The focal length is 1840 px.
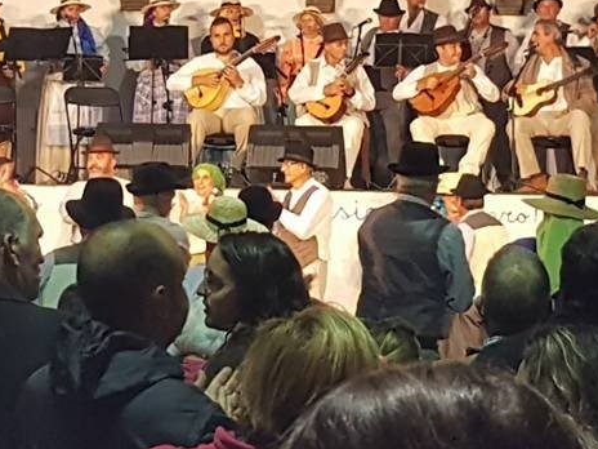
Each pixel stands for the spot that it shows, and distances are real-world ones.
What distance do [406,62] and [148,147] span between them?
7.07 feet

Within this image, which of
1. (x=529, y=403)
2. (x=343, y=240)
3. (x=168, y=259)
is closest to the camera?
(x=529, y=403)

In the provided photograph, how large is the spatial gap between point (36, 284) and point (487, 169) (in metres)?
10.0

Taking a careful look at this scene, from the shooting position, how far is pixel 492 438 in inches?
59.7

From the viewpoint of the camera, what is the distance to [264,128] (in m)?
13.7

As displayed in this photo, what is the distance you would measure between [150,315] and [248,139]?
997cm

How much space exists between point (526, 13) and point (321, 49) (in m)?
2.83

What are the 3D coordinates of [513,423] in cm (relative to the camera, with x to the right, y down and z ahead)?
(18, 16, 153)

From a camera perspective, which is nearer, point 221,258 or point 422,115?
point 221,258

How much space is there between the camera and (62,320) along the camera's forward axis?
407 cm

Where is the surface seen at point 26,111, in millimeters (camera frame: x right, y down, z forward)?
(-2436, -1006, 16340)

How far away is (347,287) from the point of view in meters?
13.6

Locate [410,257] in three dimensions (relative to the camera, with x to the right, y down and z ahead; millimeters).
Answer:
(515, 151, 8547)

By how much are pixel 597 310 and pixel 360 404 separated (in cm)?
329

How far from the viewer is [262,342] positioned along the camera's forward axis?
3127mm

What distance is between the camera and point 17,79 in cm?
1646

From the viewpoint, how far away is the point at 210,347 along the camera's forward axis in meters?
6.20

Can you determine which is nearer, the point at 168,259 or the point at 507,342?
the point at 168,259

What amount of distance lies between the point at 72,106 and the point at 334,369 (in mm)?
12578

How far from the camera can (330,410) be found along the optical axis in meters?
1.56

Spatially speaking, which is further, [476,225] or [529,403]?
[476,225]

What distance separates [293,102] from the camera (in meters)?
14.6

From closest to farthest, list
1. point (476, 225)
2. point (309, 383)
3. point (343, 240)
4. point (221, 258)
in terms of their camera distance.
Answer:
point (309, 383)
point (221, 258)
point (476, 225)
point (343, 240)
